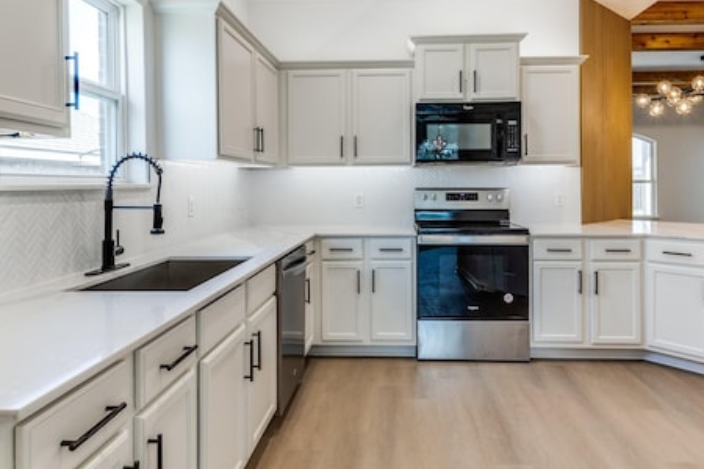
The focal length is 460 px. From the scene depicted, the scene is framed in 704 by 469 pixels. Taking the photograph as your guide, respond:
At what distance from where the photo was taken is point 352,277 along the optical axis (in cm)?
340

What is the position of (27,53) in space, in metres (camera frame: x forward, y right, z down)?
(1.16, -0.80, -0.45)

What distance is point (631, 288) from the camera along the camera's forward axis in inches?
125

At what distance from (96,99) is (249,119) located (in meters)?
0.93

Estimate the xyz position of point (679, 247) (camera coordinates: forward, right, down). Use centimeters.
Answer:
(295, 215, 8)

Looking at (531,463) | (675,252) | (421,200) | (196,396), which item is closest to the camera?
(196,396)

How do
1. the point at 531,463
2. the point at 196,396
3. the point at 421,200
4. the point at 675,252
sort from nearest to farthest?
the point at 196,396
the point at 531,463
the point at 675,252
the point at 421,200

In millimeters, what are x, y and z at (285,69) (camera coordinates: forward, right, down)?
(3582, -514, -1299)

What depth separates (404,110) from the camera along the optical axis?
3.54m

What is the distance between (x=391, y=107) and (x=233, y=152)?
1437 mm

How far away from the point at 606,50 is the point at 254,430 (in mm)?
3871

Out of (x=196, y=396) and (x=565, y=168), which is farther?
(x=565, y=168)

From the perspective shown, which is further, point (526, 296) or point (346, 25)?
point (346, 25)

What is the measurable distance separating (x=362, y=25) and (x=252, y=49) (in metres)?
1.26

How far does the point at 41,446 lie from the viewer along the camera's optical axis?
2.84 feet

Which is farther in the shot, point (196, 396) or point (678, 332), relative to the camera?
point (678, 332)

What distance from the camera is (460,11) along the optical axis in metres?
3.70

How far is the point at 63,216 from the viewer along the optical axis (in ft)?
5.95

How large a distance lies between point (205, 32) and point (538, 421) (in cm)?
269

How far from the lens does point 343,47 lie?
3835mm

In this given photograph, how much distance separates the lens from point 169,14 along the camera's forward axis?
93.8 inches

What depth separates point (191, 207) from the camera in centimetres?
285

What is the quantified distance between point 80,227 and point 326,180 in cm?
224
